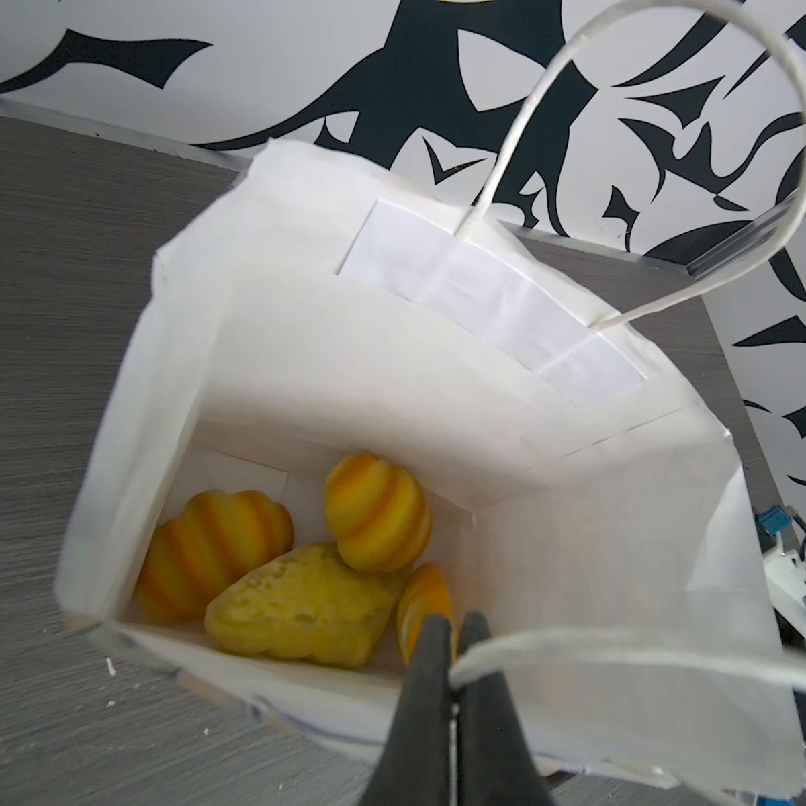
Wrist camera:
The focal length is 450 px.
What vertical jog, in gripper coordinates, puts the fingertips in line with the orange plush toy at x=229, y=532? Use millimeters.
100 mm down
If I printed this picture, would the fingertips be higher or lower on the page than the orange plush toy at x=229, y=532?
Lower
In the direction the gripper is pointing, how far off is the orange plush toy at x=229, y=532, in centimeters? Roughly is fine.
Approximately 14 cm
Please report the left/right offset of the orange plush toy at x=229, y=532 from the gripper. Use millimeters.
124 mm to the left
